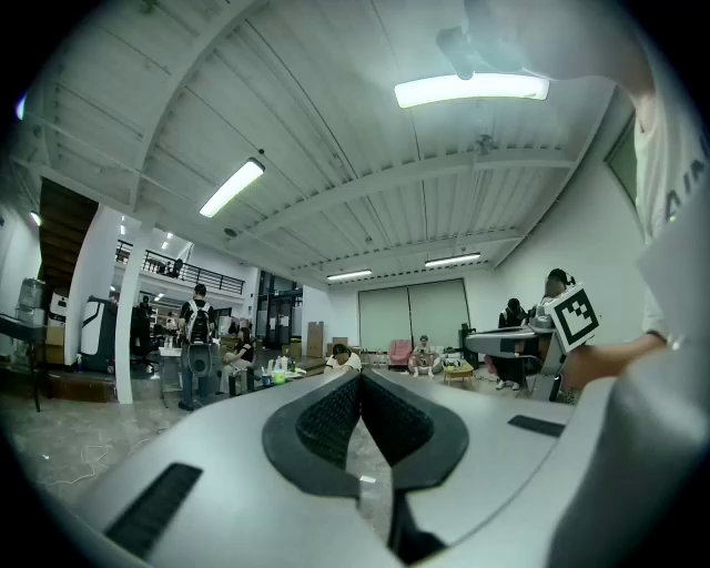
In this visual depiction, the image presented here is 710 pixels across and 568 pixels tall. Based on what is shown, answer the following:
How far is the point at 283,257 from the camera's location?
3732 millimetres

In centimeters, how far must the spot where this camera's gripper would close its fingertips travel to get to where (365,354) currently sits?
528.4

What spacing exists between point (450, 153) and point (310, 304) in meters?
5.87

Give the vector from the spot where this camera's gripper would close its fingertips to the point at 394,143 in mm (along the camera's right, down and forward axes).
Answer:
(338, -1437, 1206)

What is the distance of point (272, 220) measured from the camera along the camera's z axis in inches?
89.25

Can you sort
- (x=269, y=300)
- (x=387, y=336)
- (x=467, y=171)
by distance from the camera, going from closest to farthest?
(x=467, y=171)
(x=387, y=336)
(x=269, y=300)

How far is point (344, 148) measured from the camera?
1367mm

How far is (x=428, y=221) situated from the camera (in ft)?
8.35

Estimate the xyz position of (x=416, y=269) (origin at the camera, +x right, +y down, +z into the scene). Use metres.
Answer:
(1.697, -0.505, 4.738)

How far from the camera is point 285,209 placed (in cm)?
217.7

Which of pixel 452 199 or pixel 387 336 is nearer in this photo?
pixel 452 199

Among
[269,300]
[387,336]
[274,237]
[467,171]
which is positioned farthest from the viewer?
[269,300]

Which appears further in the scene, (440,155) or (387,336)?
(387,336)

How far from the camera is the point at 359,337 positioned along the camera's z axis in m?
5.40

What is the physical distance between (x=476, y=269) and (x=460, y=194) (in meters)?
3.38

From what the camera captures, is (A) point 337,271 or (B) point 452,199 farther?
(A) point 337,271

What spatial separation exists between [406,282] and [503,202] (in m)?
3.49

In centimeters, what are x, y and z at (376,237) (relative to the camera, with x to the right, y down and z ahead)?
(34.1, -91.1, 307.3)

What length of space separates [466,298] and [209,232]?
6423mm

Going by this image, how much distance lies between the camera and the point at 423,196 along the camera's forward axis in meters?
2.02

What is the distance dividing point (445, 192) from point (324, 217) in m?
1.77

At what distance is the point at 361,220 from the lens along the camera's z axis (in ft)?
8.33

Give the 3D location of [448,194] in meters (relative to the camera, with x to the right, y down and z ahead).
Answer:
(1.216, -1.239, 1.939)

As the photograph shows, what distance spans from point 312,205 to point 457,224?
94.43 inches

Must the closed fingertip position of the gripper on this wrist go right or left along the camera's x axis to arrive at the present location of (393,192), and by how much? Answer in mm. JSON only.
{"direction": "right", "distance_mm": 439}

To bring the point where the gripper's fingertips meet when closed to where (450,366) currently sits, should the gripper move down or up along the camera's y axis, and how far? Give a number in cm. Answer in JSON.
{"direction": "down", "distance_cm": 129.2}

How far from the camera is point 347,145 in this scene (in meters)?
1.34
